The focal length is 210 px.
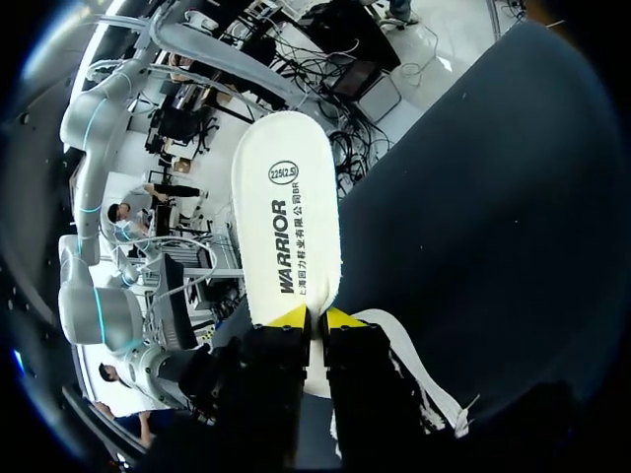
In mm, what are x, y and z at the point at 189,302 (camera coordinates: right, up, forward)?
(-1367, -747, 1838)

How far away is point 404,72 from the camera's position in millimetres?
955

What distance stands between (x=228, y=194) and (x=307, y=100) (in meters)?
1.574

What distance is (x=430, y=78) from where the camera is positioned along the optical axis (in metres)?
0.850

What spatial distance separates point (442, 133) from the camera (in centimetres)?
19.4

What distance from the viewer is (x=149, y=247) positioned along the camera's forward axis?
132.7 cm

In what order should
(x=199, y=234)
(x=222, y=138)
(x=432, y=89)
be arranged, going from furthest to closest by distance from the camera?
(x=222, y=138), (x=199, y=234), (x=432, y=89)

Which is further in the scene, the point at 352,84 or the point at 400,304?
the point at 352,84

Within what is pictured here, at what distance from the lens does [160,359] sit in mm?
177

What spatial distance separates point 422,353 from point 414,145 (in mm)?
244

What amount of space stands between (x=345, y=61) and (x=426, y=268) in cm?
112.1

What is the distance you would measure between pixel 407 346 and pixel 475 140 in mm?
246

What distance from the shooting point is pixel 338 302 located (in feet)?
0.862

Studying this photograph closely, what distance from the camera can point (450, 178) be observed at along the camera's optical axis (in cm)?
18.9

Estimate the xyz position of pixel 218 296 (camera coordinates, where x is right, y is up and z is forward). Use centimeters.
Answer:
(-97.9, -63.0, 182.4)

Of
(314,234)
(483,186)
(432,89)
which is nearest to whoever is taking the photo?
(314,234)

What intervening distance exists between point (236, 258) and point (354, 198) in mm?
1675

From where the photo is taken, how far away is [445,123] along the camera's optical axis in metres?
0.190

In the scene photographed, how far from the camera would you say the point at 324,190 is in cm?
10.6

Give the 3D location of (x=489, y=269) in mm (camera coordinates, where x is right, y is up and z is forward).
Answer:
(173, -38, 155)

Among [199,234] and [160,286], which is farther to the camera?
[199,234]

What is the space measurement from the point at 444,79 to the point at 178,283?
2012 mm

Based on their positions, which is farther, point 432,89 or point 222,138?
point 222,138
